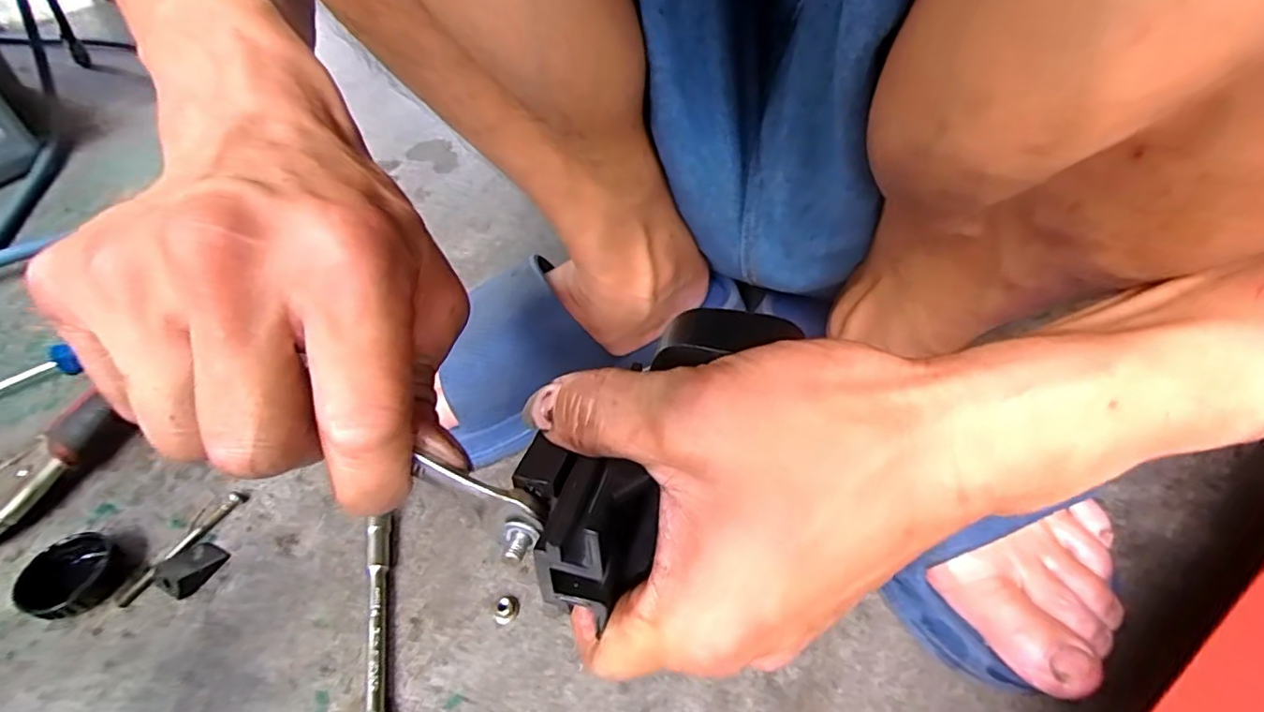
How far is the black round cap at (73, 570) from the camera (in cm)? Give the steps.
Endpoints: (14, 606), (119, 549)
Actual size ≈ 6.8 cm
Size in pixels = √((119 - 14)² + (606 - 549)²) = 119 px
Focal length ≈ 570 px
Depth = focal length · actual size / size in pixels = 570 · 6.8 / 119 = 32.6 cm
